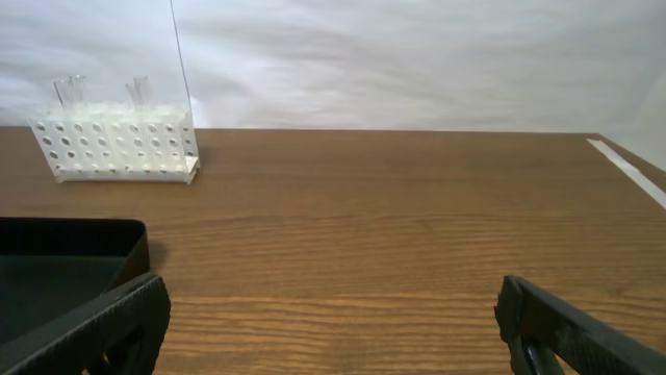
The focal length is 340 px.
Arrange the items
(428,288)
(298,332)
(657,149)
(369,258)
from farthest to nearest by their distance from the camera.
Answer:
(657,149) → (369,258) → (428,288) → (298,332)

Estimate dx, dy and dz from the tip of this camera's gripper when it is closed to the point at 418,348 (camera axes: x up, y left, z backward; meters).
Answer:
(-0.094, -0.069, -0.168)

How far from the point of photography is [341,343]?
0.882ft

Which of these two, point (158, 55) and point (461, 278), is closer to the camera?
point (461, 278)

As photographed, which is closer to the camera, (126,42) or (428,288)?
(428,288)

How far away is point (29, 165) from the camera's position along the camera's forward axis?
491 millimetres

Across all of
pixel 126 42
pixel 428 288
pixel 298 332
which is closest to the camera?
pixel 298 332

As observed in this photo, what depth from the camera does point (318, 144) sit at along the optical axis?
574 mm

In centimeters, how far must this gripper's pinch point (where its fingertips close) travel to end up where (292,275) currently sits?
23.7

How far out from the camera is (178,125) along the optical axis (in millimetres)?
411

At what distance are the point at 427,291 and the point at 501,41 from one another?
45.5 centimetres

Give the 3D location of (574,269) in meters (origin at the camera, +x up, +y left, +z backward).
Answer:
(-0.080, -0.249, -0.346)

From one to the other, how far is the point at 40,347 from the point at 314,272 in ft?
0.92

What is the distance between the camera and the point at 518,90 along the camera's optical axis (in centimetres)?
60.1

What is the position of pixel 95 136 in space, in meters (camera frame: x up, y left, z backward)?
(0.065, 0.285, -0.408)

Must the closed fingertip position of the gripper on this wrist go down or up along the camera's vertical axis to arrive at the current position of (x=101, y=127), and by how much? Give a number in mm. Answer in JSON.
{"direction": "up", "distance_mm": 106}

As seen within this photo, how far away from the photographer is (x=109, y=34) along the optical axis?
537mm

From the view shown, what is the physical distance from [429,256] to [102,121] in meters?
0.41

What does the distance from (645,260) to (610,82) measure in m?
0.39

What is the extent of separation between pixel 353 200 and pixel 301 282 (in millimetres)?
149

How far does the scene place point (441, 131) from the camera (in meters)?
0.64

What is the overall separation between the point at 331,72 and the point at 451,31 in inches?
7.98

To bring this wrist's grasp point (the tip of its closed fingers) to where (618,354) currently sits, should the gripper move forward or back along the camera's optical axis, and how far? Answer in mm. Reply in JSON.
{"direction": "back", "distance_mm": 40}

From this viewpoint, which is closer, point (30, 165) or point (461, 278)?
point (461, 278)

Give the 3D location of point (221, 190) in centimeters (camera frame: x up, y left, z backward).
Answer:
(0.1, 14.6, -45.1)

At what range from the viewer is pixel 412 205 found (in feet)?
1.42

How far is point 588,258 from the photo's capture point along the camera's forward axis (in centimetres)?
35.9
